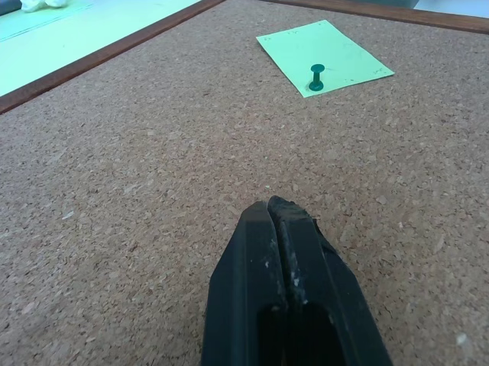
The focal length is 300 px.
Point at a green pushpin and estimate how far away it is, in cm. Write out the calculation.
Pixel: (317, 78)
Edge pixels: (316, 91), (317, 64)
Span in the image = √((317 - 316)² + (91 - 64)²) = 27 px
True span ≈ 1.4 cm
Distance = focal length × true span / span in the image = 300 × 1.4 / 27 = 15.6 cm
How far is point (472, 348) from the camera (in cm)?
7.6
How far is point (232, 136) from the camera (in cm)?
14.1
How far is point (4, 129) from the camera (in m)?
0.17
